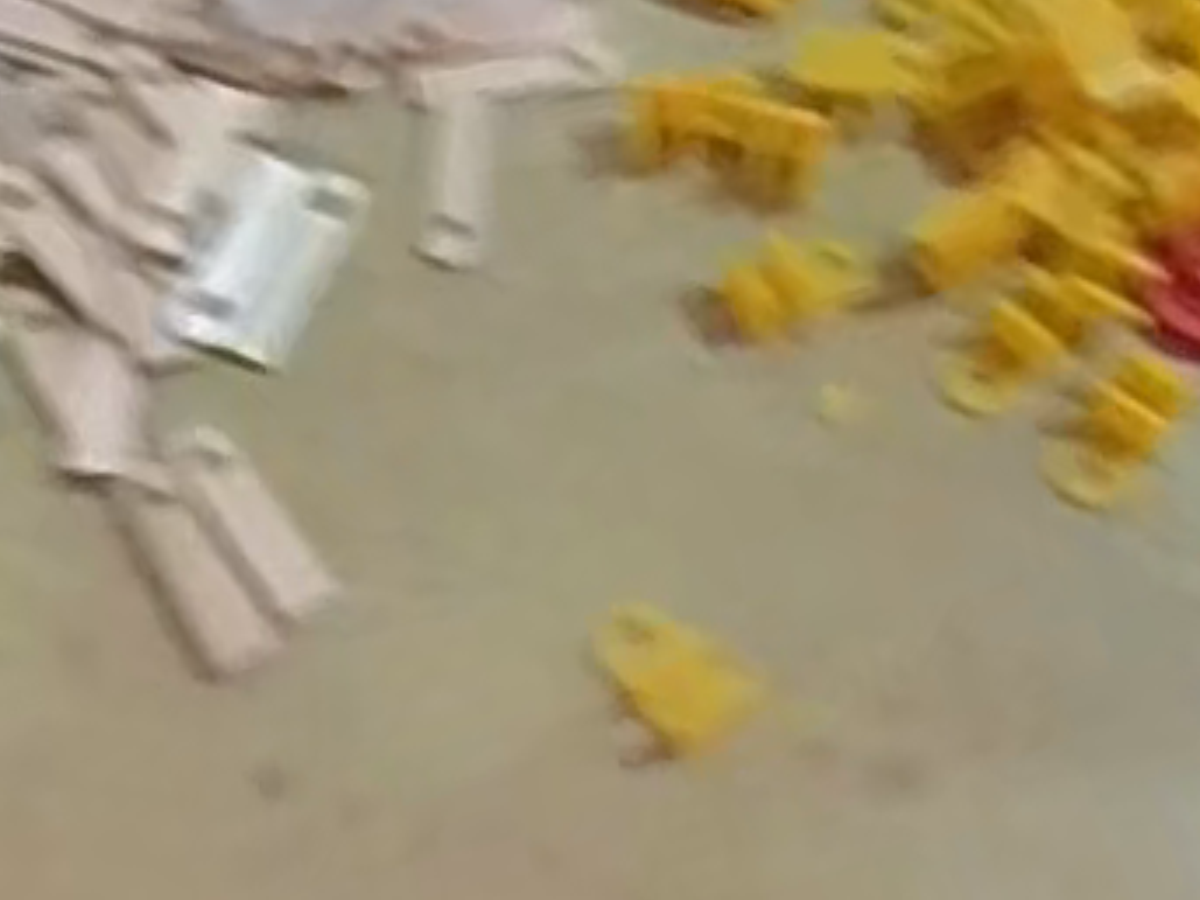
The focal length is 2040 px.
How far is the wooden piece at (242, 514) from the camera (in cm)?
33.8
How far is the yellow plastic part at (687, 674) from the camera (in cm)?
32.4
